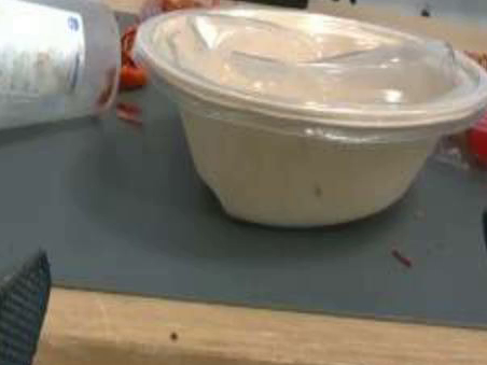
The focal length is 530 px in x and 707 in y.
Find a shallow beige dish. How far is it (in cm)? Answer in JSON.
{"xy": [315, 114], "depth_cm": 21.8}
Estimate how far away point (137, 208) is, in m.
0.283
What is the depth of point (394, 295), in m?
0.253
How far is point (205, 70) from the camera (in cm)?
25.7
